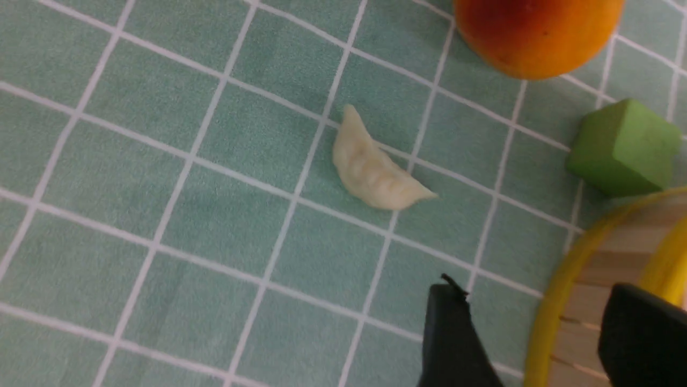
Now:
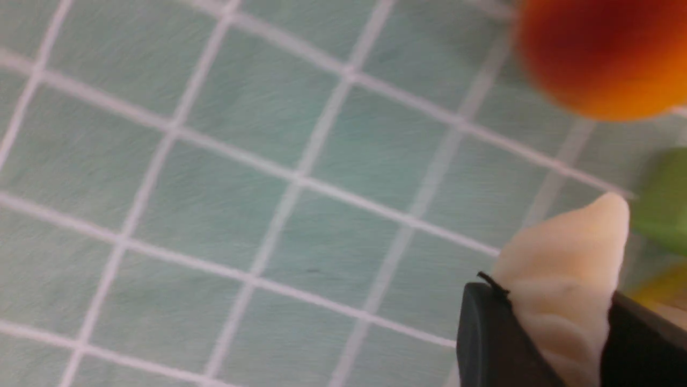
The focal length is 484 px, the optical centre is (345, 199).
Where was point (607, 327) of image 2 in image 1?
on the gripper
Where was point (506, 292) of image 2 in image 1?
on the gripper
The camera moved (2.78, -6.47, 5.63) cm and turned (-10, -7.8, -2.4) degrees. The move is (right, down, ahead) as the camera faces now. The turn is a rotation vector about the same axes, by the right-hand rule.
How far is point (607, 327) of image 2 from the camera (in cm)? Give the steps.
Same point in image 1: it moves with the camera, so can't triangulate
Depth by eye ≈ 9.5 cm
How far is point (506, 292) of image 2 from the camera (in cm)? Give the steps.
Same point in image 1: it moves with the camera, so can't triangulate
Depth by eye ≈ 10.5 cm
